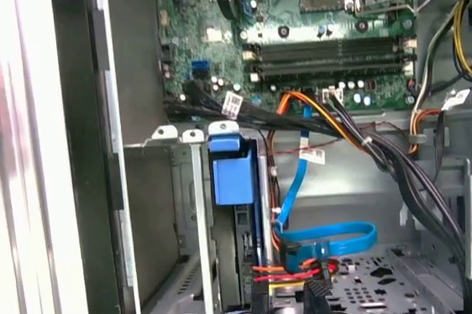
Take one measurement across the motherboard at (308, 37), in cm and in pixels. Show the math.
Real span ≈ 24.5 cm
Opposite edges: (159, 37), (413, 37)
Apparent span = 413 - 159 = 254 px
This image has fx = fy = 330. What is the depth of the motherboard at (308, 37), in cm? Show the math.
Depth = focal length × real span / apparent span = 330 × 24.5 / 254 = 31.8 cm
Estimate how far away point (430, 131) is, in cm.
30.2
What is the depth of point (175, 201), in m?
0.35
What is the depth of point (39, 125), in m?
0.36
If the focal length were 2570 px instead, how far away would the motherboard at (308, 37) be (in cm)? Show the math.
Depth = focal length × real span / apparent span = 2570 × 24.5 / 254 = 247.9 cm
